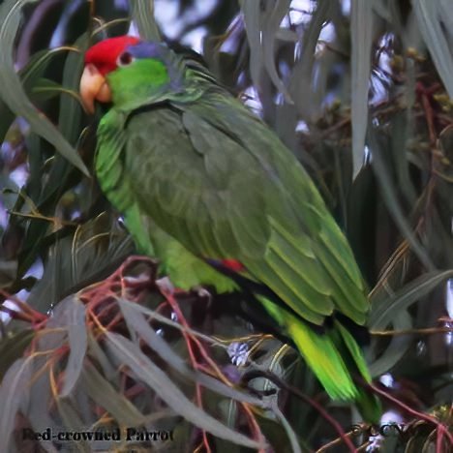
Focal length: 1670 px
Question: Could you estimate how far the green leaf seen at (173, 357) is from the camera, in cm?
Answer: It's 111.8 cm away.

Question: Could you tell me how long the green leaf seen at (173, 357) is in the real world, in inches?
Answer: Maybe 4.6 in.

